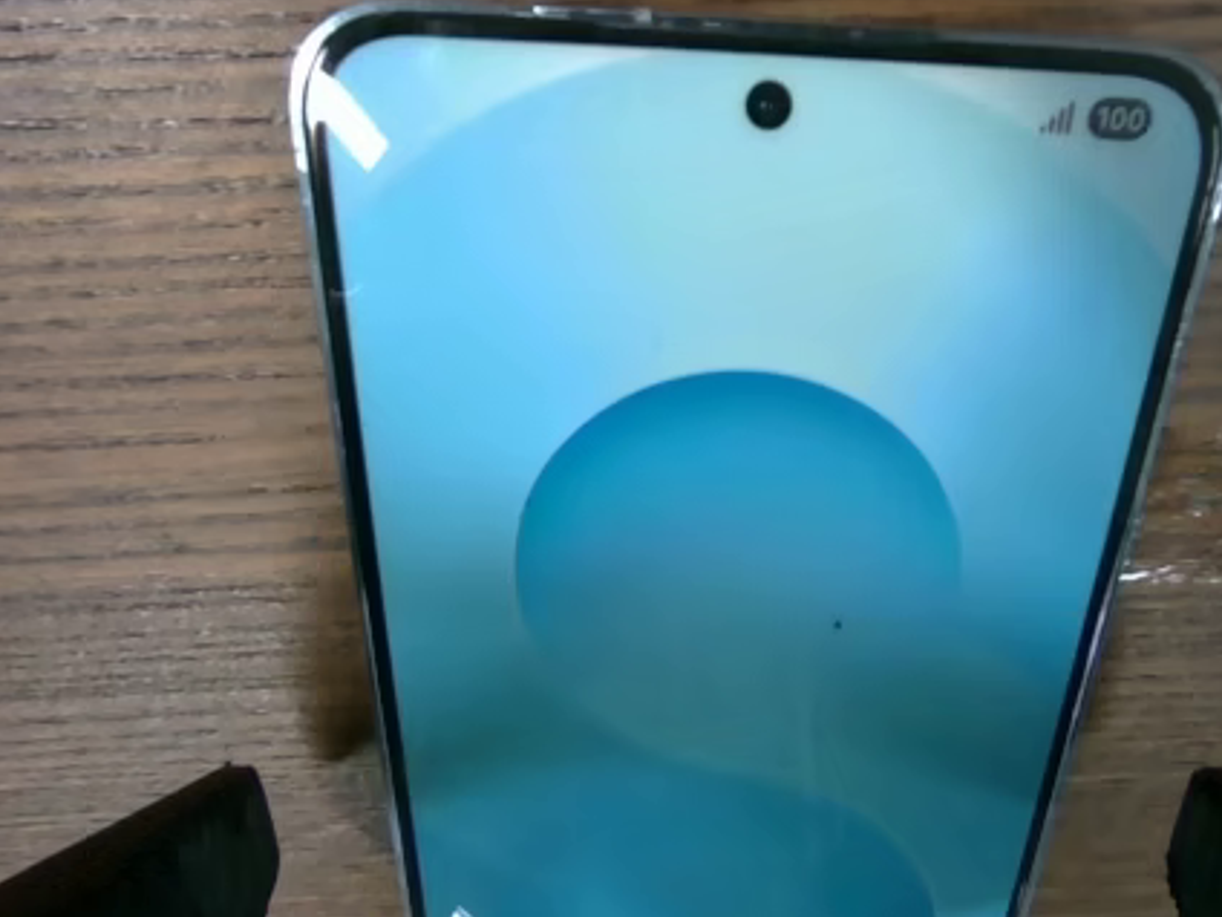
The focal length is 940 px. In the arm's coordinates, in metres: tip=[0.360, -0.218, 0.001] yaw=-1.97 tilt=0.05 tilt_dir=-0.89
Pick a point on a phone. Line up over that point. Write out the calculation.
Phone: pixel (762, 269)
Going straight down, the gripper lands at: (723, 785)
Offset right in the image ≈ 0.003 m
Offset up in the image ≈ 0.054 m
Image right, in the arm's axes = (cos(yaw), sin(yaw)) = (cos(-1.97), sin(-1.97)) = (-0.389, -0.921)
Image up, in the arm's axes = (-sin(yaw), cos(yaw)) = (0.921, -0.389)
Move = offset right × image right + offset up × image up = 0.003 × (-0.389, -0.921) + 0.054 × (0.921, -0.389) = (0.049, -0.024) m
Target = tip + move = (0.360, -0.218) + (0.049, -0.024) = (0.409, -0.242) m
Distance to move = √(0.049² + (-0.024)²) = 0.055 m
Lined up before the move (within 0.02 m)? 0.055 ≥ 0.02, so no
